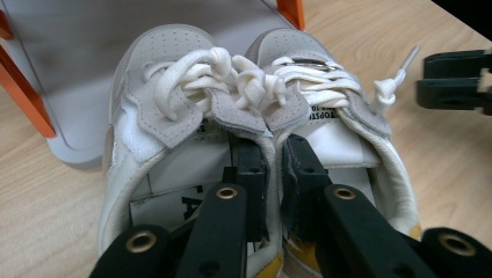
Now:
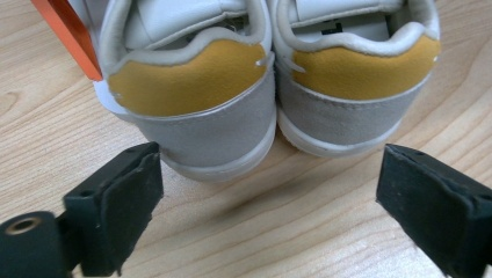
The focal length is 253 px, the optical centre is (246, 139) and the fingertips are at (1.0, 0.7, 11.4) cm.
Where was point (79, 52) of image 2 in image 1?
[36, 115]
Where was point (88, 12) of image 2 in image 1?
[39, 81]
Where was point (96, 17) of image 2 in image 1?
[46, 87]
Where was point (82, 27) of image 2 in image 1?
[36, 94]
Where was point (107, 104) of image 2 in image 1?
[61, 156]
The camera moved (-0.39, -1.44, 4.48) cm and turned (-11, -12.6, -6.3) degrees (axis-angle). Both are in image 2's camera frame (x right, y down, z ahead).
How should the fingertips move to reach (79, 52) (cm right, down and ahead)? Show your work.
In image 1: (36, 115)
Lens distortion: small
With the camera's turn undone = (36, 115) rotated by (11, 12.6, 6.3) degrees = (116, 53)
Disparity in x = 116 - 79 = 37 px
Pixels from centre = 116 - 246 = -130 px
Depth = (focal length * move right - pixels from centre * move ahead) / disparity = (253 * (-0.39) - (-130) * 4.48) / 37 = (-98.67 - (-582.4)) / 37 = 483.73 / 37 = 13.1 cm
Right of the camera = (x - centre x) * depth / focal length = (79 - 246) * 13.1 / 253 = -8.6 cm
Down from the camera = (y - centre y) * depth / focal length = (52 - 139) * 13.1 / 253 = -4.5 cm
From the fingertips = (right, down, depth) - fingertips = (-8.6, -4.5, 13.1) - (1.0, 0.7, 11.4) = (-9.6, -5.2, 1.7) cm
Between the fingers? no
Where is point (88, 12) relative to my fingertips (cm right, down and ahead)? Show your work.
In image 1: (39, 81)
Lens distortion: small
With the camera's turn undone = (39, 81) rotated by (11, 12.6, 6.3) degrees = (118, 20)
Disparity in x = 118 - 88 = 30 px
Pixels from centre = 118 - 246 = -128 px
Depth = (focal length * move right - pixels from centre * move ahead) / disparity = (253 * (-0.39) - (-128) * 4.48) / 30 = (-98.67 - (-573.44)) / 30 = 474.77 / 30 = 15.8 cm
Right of the camera: about -10.0 cm
Down from the camera: about -8.1 cm
From the fingertips = (right, down, depth) - fingertips = (-10.0, -8.1, 15.8) - (1.0, 0.7, 11.4) = (-11.0, -8.8, 4.4) cm
Between the fingers? no
